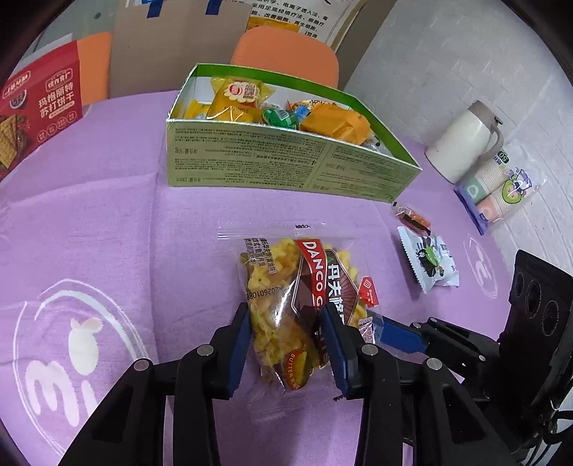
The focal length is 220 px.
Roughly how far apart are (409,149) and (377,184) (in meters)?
0.353

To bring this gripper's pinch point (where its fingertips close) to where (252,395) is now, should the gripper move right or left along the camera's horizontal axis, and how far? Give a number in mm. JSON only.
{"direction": "left", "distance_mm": 22}

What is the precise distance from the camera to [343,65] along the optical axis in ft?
2.460

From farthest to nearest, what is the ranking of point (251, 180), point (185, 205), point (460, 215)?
point (460, 215)
point (251, 180)
point (185, 205)

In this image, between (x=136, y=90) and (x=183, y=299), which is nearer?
(x=183, y=299)

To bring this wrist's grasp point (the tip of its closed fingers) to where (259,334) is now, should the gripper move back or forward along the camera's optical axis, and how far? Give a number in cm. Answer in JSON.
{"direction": "back", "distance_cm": 2.3}

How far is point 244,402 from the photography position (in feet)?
0.368

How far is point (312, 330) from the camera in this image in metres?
0.113

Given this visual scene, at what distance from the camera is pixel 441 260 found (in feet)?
0.670

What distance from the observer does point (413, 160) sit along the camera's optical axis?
0.232 m

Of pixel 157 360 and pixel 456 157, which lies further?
pixel 456 157

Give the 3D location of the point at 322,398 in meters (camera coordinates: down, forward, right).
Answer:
(0.102, 0.127, 0.024)

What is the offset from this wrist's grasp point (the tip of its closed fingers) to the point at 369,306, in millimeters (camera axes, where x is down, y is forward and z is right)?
(1, 3, 53)

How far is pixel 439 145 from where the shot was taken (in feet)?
1.445

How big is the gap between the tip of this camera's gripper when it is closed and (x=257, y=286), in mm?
29

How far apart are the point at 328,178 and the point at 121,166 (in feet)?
0.709

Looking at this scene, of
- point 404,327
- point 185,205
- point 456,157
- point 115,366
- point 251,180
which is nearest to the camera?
point 115,366

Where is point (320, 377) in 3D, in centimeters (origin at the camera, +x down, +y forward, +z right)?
(8.7, 13.5, 2.3)

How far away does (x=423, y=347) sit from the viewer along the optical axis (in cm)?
12.3

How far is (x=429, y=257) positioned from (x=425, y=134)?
0.640 meters

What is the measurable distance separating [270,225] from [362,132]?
0.149 meters

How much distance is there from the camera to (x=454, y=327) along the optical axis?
0.433 ft

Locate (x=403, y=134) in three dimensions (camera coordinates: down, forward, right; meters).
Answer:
(-0.434, 0.653, 0.430)

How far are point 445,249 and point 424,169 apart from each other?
30.5 cm

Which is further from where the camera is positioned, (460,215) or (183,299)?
(460,215)

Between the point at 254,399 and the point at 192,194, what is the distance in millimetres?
167

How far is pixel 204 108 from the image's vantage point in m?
0.192
